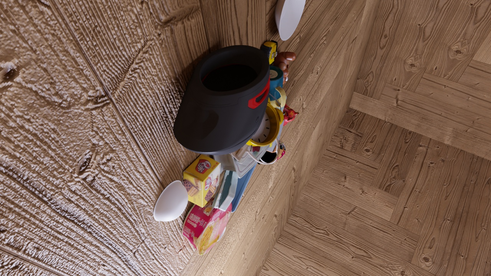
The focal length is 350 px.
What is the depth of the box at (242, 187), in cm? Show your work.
Edges: (253, 166), (232, 212)
Real span ~ 17.3 cm
Span in pixels = sqrt((253 - 232)**2 + (212 - 166)**2) = 51 px
Distance from the camera = focal length * real span / span in pixels = 350 * 17.3 / 51 = 118.7 cm
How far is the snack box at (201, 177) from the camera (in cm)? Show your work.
Edges: (202, 154), (202, 207)
Real span ~ 13.9 cm
Span in pixels = 207 - 154 = 53 px
Distance from the camera = focal length * real span / span in pixels = 350 * 13.9 / 53 = 91.8 cm
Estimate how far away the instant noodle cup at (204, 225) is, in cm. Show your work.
Edges: (208, 204), (207, 252)
Real span ~ 14.3 cm
Span in pixels = sqrt((208 - 207)**2 + (252 - 204)**2) = 48 px
Distance from the camera = focal length * real span / span in pixels = 350 * 14.3 / 48 = 104.3 cm
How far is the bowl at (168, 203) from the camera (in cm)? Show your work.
Edges: (183, 185), (156, 221)
Real span ~ 11.0 cm
Span in pixels = sqrt((183 - 156)**2 + (221 - 185)**2) = 45 px
Distance from the camera = focal length * real span / span in pixels = 350 * 11.0 / 45 = 85.6 cm
